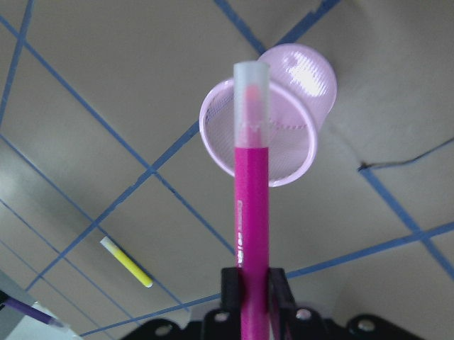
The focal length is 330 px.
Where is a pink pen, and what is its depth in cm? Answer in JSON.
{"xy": [251, 74], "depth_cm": 13.6}
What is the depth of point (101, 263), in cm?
70.3
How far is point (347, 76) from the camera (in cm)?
28.3
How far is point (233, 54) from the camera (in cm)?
31.3
